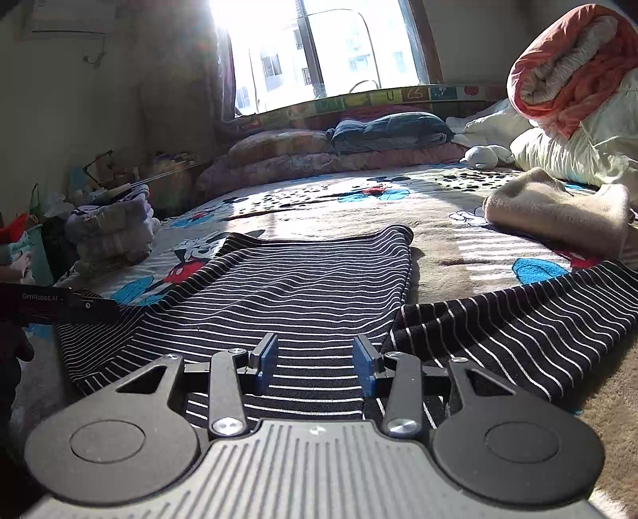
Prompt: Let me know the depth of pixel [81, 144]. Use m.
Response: around 1.408 m

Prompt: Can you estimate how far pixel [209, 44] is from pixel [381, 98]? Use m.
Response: around 1.163 m

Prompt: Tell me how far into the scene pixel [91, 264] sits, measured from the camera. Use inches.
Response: around 22.1 in

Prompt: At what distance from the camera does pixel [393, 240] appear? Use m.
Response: around 0.367 m

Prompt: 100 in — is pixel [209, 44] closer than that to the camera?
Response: yep

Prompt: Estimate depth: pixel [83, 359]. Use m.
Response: around 0.251 m

